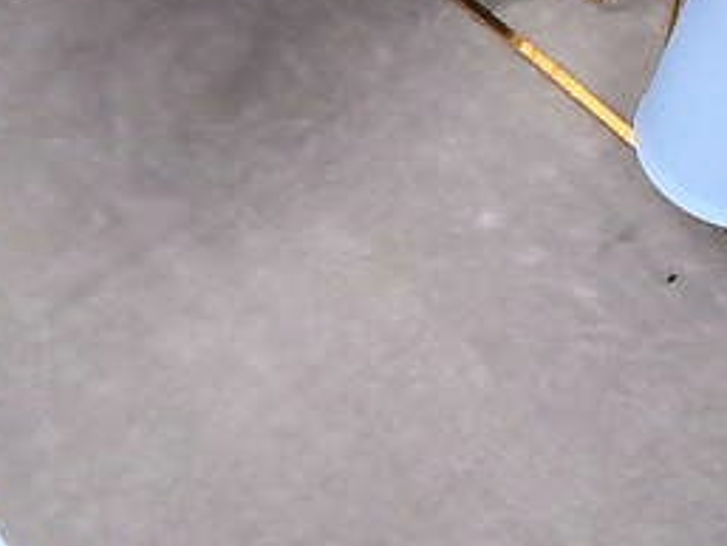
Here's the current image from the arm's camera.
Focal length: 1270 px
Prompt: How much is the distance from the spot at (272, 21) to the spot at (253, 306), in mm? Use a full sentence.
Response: Measured point to point, the spot at (272, 21) and the spot at (253, 306) are 133 mm apart.

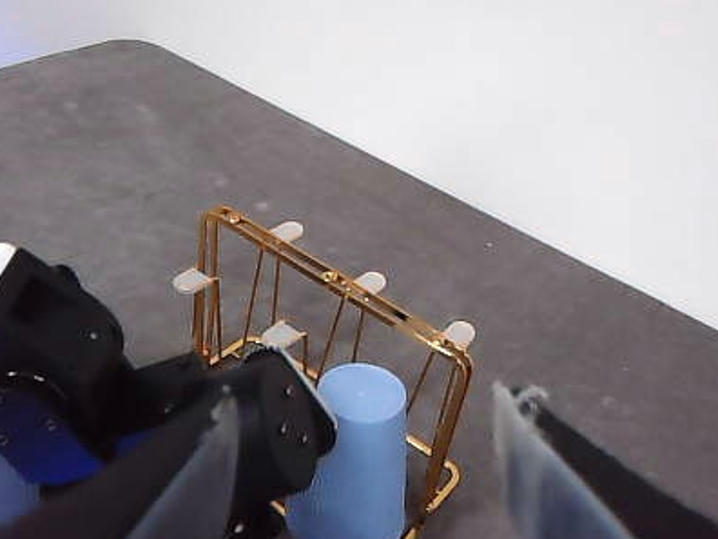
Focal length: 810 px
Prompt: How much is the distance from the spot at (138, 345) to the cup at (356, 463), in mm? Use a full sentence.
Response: Measured point to point, the spot at (138, 345) and the cup at (356, 463) are 288 mm apart.

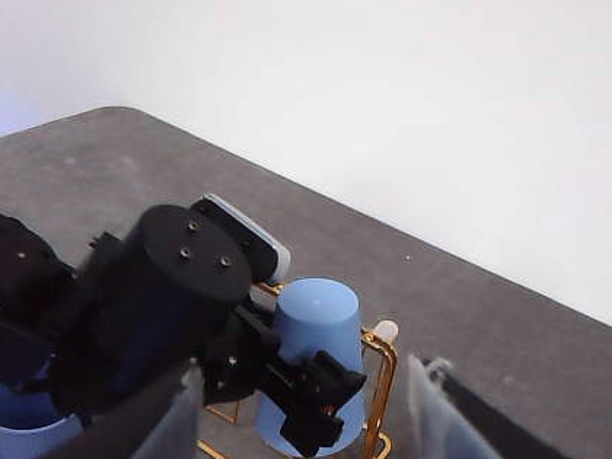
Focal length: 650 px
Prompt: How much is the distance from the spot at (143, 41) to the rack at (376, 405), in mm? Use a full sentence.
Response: Measured point to point, the spot at (143, 41) and the rack at (376, 405) are 778 mm apart.

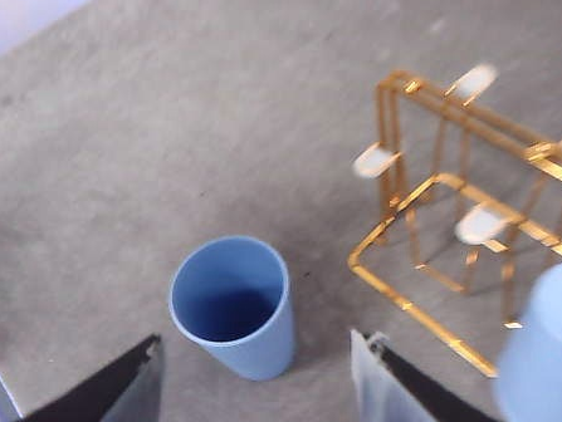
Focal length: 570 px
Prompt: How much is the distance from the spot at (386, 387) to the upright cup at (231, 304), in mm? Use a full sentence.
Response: Measured point to point, the spot at (386, 387) and the upright cup at (231, 304) are 346 mm apart.

